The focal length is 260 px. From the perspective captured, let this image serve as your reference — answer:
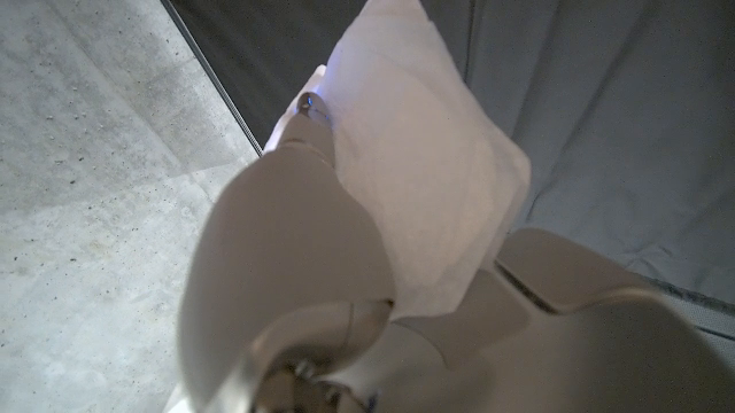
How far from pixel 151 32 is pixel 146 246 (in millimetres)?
587

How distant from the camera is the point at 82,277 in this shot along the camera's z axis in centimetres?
70.7

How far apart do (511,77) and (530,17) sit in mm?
74

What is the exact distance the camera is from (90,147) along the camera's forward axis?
2.156 feet

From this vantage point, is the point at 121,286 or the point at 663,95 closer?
the point at 663,95

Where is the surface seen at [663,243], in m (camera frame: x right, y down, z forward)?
(0.542, 0.050, 0.460)

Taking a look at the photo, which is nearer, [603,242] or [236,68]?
[603,242]

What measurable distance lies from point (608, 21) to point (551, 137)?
0.155 m

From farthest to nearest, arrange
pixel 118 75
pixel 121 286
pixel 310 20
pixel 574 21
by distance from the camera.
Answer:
pixel 121 286 > pixel 118 75 > pixel 310 20 > pixel 574 21

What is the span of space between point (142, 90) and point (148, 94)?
0.057 feet

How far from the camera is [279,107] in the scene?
736mm

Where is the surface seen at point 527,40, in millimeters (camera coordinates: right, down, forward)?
(232, -222, 357)

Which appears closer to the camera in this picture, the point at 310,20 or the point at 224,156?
the point at 310,20

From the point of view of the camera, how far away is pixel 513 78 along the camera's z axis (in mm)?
397

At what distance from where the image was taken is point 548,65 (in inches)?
14.42

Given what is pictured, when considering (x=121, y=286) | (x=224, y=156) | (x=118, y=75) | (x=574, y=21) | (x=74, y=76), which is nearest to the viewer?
(x=574, y=21)

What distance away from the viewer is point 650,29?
0.977 ft

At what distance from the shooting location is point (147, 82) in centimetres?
73.1

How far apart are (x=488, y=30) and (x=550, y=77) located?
0.111 metres

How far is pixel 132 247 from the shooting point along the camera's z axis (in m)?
0.800

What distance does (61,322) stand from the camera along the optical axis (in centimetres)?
69.5

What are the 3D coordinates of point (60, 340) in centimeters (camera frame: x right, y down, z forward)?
(-82.7, 32.0, 70.2)

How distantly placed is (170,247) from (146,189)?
210mm
